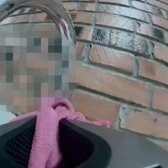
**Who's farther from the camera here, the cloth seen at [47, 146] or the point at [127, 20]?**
The point at [127, 20].

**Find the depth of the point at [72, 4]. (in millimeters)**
260 mm.

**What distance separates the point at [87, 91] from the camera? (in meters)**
0.212 m.

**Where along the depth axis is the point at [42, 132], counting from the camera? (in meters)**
0.078 m.

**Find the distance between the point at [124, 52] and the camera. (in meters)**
0.226 m.

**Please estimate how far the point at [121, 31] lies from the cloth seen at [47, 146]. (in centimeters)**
29.6 cm.

